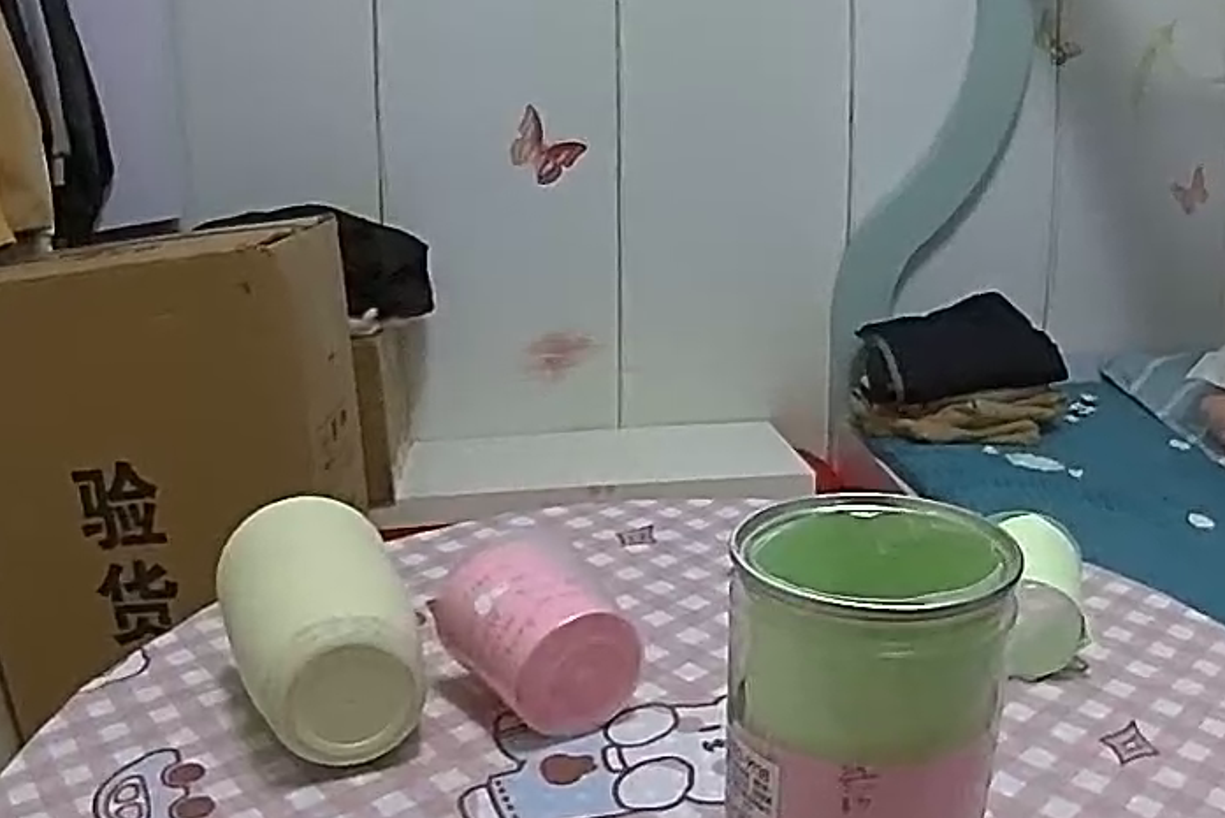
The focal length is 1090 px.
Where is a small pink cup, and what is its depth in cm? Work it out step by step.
Position in the image: (515, 613)
Edges: (466, 561), (616, 711)
Size in the image = sqrt((616 - 466)**2 + (711 - 561)**2) = 212 px
Actual size ~ 8.5 cm
Depth = focal length * actual size / size in the image = 1090 * 8.5 / 212 = 43.7 cm
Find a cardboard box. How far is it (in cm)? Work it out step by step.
Position in the image: (387, 350)
Edges: (386, 322), (386, 503)
Size in the image = 503 - 322 = 181 px
Actual size ~ 27.3 cm
Depth = focal length * actual size / size in the image = 1090 * 27.3 / 181 = 164.4 cm
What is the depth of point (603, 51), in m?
1.632
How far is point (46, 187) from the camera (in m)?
1.292
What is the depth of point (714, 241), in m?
1.767
